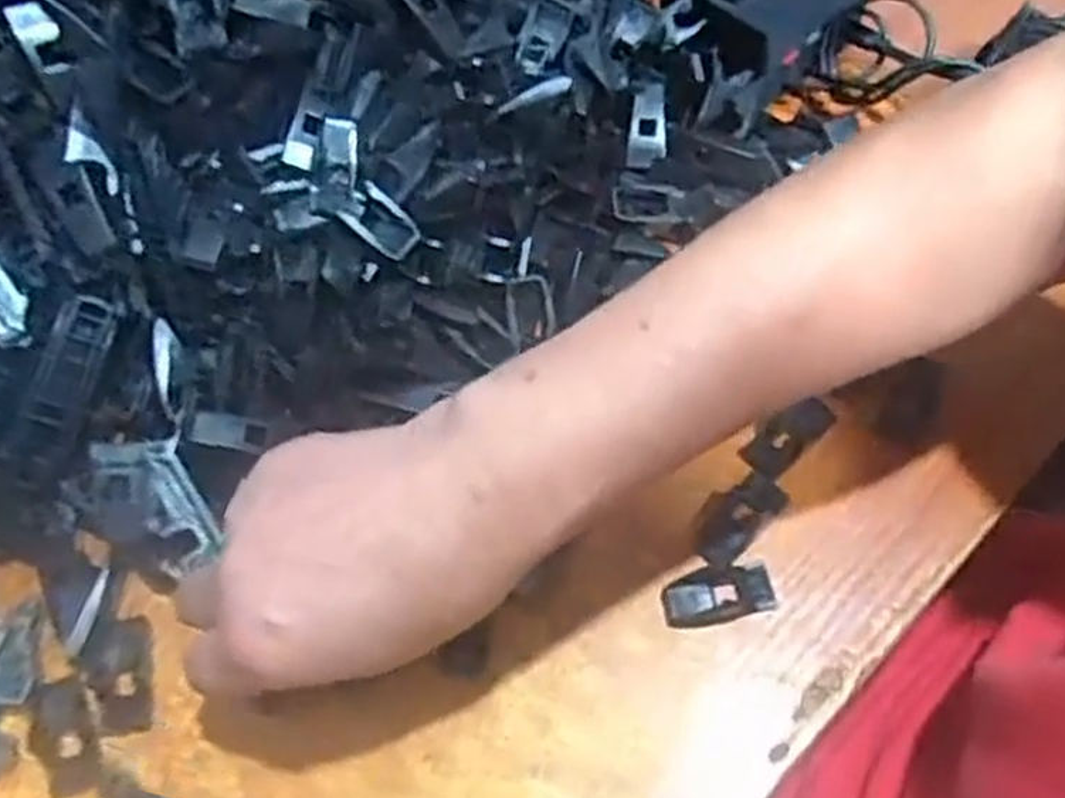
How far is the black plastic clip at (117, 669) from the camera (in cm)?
37.3
